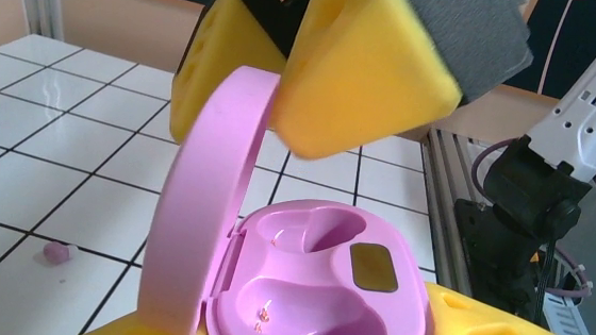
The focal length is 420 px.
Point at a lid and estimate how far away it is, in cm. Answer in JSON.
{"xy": [207, 207], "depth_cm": 6.0}
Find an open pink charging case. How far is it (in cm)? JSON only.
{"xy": [329, 319], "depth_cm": 7.1}
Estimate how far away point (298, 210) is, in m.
0.096
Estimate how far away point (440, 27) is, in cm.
8.6
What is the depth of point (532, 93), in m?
0.702
